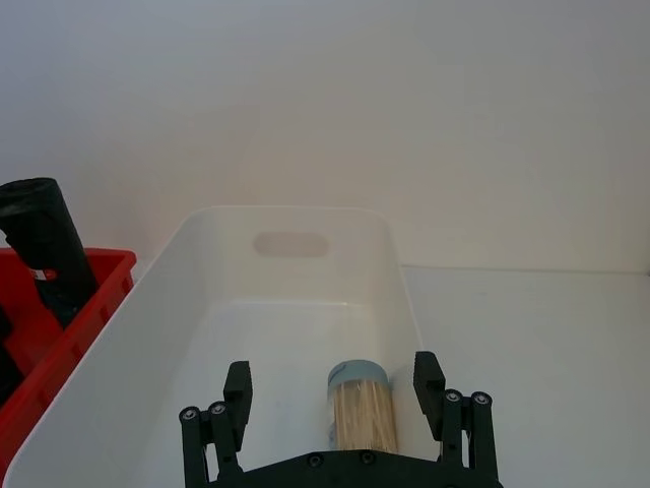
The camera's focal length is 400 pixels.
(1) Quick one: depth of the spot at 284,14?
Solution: I'd estimate 37.1 cm.
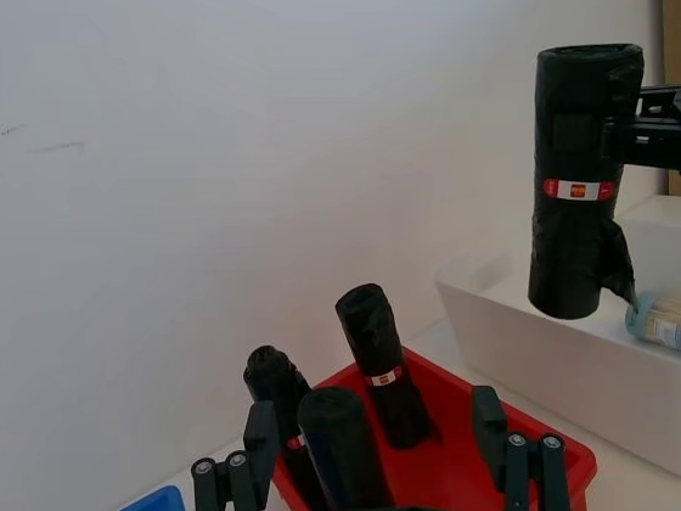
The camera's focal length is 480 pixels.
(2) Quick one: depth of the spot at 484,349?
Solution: I'd estimate 48.4 cm.
